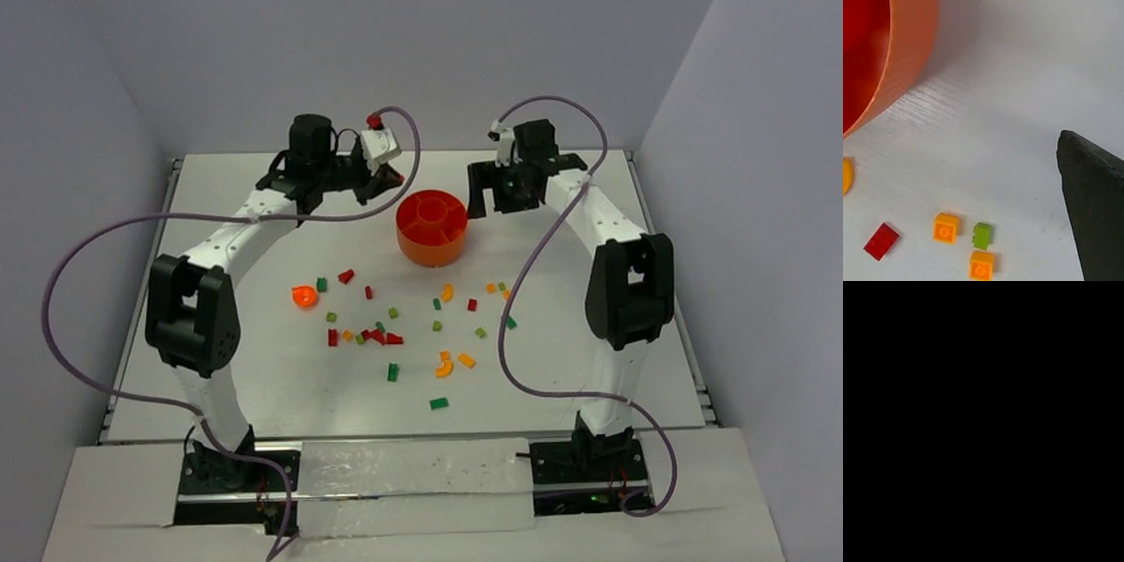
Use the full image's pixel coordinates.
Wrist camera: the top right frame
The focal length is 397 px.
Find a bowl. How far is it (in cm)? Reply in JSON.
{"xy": [899, 1], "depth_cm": 16.7}
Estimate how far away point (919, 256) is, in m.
0.298
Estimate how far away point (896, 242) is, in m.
0.301
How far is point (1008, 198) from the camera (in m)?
0.270
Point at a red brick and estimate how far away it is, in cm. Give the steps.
Position in the image: (880, 241)
Endpoints: (871, 255), (892, 228)
Span in pixels = √((892 − 871)² + (255 − 228)²) = 34 px
Actual span ≈ 2.6 cm
Depth = focal length × actual span ÷ span in pixels = 397 × 2.6 ÷ 34 = 30.4 cm
